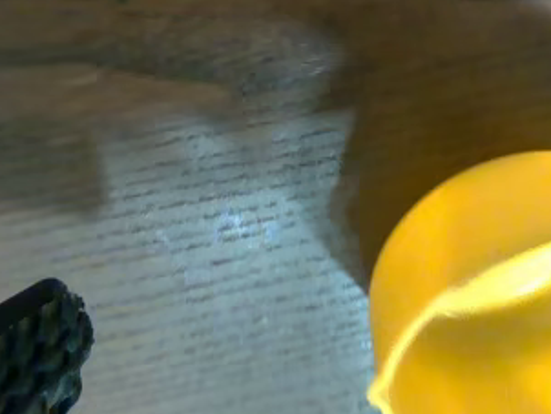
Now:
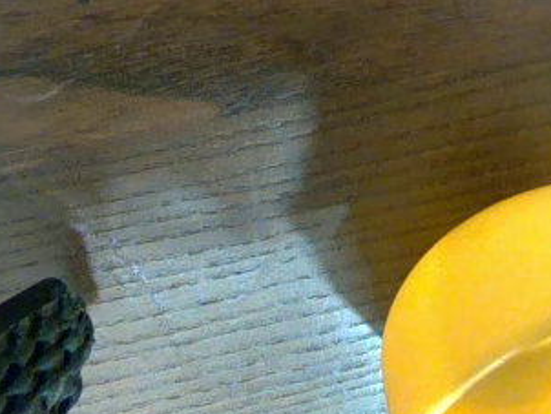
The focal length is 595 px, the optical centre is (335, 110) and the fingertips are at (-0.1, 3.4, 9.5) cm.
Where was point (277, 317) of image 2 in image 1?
[280, 277]
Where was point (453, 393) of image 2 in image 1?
[422, 320]
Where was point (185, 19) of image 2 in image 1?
[204, 16]
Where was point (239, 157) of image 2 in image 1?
[248, 133]
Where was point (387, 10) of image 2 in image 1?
[371, 9]
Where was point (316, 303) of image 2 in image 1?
[314, 265]
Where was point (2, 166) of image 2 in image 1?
[51, 140]
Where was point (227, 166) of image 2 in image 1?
[237, 141]
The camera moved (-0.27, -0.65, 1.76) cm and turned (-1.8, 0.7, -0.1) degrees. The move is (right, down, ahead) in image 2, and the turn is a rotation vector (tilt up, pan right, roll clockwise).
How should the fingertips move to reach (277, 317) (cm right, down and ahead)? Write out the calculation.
Same point in image 1: (280, 277)
Lens distortion: small
Corrected for the turn = (280, 277) rotated by (1.8, -0.7, 0.1) degrees = (273, 257)
Disparity in y = 257 - 317 = -60 px
Pixels from centre = 257 - 110 = 147 px
Depth = (focal length * move down - pixels from centre * move ahead) / disparity = (595 * (-0.65) - 147 * 1.76) / (-60) = (-386.75 - 258.72) / (-60) = -645.47 / (-60) = 10.8 cm
Right of the camera = (x - centre x) * depth / focal length = (277 - 335) * 10.8 / 595 = -1.1 cm
Down from the camera = (y - centre y) * depth / focal length = (317 - 110) * 10.8 / 595 = 3.8 cm
Offset = (right, down, depth) - fingertips = (-1.1, 3.8, 10.8) - (-0.1, 3.4, 9.5) = (-1.0, 0.4, 1.3) cm
Between the fingers? maybe
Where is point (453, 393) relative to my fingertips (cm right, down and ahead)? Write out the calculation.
Same point in image 1: (422, 320)
Lens distortion: small
Corrected for the turn = (422, 320) rotated by (1.8, -0.7, 0.1) degrees = (413, 299)
Disparity in y = 299 - 393 = -94 px
Pixels from centre = 299 - 110 = 189 px
Depth = (focal length * move down - pixels from centre * move ahead) / disparity = (595 * (-0.65) - 189 * 1.76) / (-94) = (-386.75 - 332.64) / (-94) = -719.39 / (-94) = 7.7 cm
Right of the camera = (x - centre x) * depth / focal length = (453 - 335) * 7.7 / 595 = 1.5 cm
Down from the camera = (y - centre y) * depth / focal length = (393 - 110) * 7.7 / 595 = 3.7 cm
Offset = (right, down, depth) - fingertips = (1.5, 3.7, 7.7) - (-0.1, 3.4, 9.5) = (1.6, 0.3, -1.8) cm
Between the fingers? yes
